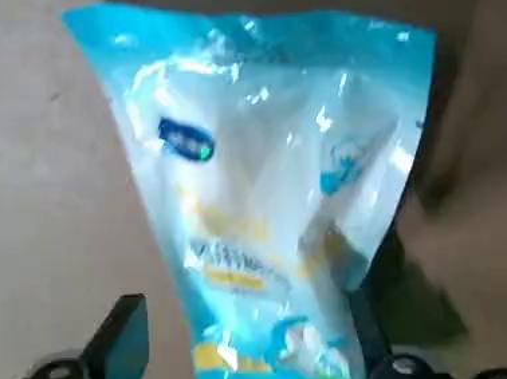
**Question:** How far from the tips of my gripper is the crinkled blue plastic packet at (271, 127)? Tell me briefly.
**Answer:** The crinkled blue plastic packet at (271, 127) sits 5.8 cm from the gripper's fingertips.

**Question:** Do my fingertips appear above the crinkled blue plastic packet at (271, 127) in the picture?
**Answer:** No.

